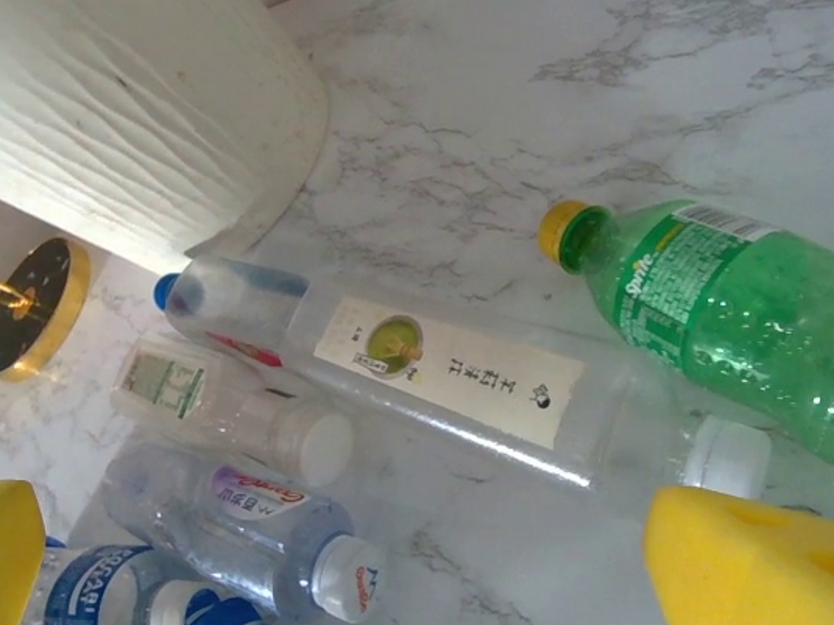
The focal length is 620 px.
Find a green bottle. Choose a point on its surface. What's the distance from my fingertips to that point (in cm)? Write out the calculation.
Where the fingertips would meet: pixel (343, 516), depth ≈ 9.3 cm
Green bottle: pixel (730, 296), depth ≈ 19.4 cm
Forward = object depth − fingertip depth = 19.4 − 9.3 = 10.1 cm
Right of the fingertips ≈ 12.4 cm
Down from the fingertips ≈ -3.0 cm
Distance = √(forward² + right² + down²) = √(10.1² + 12.4² + (-3.0)²) = 16.3 cm
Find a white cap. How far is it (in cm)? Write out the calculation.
Pixel: (348, 574)
Opposite edges: (333, 614), (362, 541)
Size in the image = √((362 − 333)² + (614 − 541)²) = 79 px
Actual size ≈ 3.1 cm
Depth = focal length × actual size / size in the image = 620 × 3.1 / 79 = 24.3 cm
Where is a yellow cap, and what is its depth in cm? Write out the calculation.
Pixel: (563, 212)
Opposite edges: (546, 252), (572, 201)
Size in the image = √((572 − 546)² + (252 − 201)²) = 57 px
Actual size ≈ 2.6 cm
Depth = focal length × actual size / size in the image = 620 × 2.6 / 57 = 28.3 cm
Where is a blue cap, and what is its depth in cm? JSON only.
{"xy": [161, 293], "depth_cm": 43.2}
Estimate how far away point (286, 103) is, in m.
0.431
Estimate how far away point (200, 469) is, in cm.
31.9
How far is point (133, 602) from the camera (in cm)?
30.4
